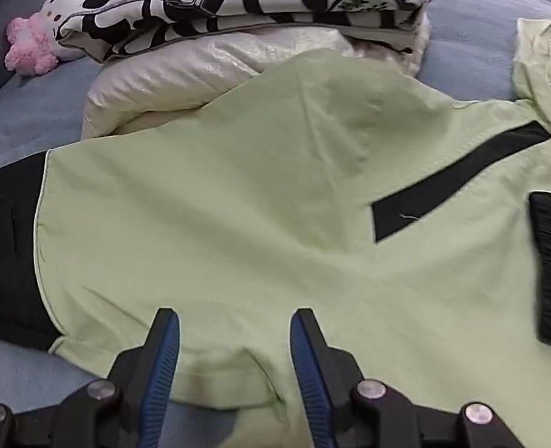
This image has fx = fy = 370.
camera-to-cream padded garment at <233, 69> distance: 237 millimeters.
camera range gap the jacket at <263, 228> over the spot at pixel <272, 358>: 62 millimeters.
the spot at pixel <422, 420> depth value: 71 millimeters.
distant one of the pink-and-white plush toy at <38, 33>, the spot at pixel <377, 34>: The pink-and-white plush toy at <38, 33>.
farther from viewpoint the spot at pixel <117, 92> vs the spot at pixel <181, 382>: The spot at pixel <117, 92>.
